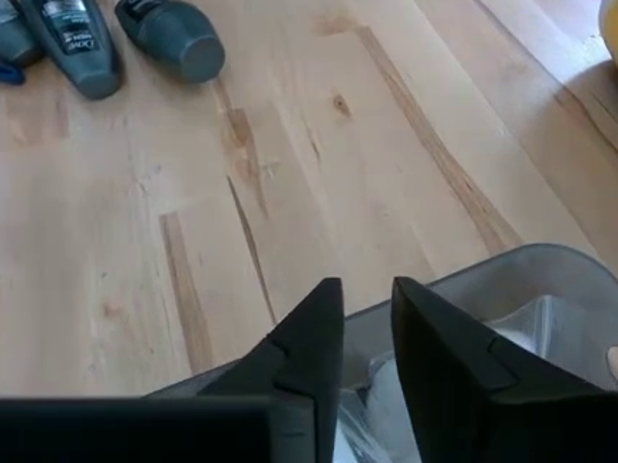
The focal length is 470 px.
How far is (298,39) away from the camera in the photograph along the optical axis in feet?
1.114

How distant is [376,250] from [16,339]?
18.8 centimetres

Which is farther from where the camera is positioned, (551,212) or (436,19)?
(436,19)

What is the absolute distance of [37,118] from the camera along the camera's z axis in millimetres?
312

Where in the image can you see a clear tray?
(564,291)

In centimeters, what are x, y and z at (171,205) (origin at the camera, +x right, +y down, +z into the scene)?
(-7.9, -1.5, 27.3)

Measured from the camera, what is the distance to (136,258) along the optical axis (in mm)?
257

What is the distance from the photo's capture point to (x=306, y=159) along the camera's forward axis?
28.5 cm

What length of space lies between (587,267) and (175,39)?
0.257 m

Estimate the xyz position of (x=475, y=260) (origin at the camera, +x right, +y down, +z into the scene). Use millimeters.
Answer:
(89, 15, 245)

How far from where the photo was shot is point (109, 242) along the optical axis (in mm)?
263

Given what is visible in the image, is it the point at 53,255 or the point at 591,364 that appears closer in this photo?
the point at 591,364

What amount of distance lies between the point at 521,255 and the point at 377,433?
8.6cm

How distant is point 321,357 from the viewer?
0.223ft

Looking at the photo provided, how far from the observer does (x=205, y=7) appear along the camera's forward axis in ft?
1.187

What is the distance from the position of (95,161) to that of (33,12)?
0.116 m

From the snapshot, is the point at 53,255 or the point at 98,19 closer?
the point at 53,255

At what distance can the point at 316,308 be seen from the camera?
0.285ft
